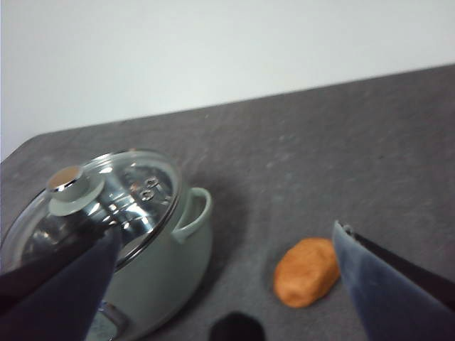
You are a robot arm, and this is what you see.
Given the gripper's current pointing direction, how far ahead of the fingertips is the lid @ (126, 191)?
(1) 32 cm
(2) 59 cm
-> (1) 32 cm
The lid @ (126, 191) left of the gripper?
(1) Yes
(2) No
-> (1) Yes
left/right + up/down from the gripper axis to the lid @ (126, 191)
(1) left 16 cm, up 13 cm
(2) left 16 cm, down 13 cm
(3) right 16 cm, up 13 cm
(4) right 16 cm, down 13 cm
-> (2) left 16 cm, down 13 cm
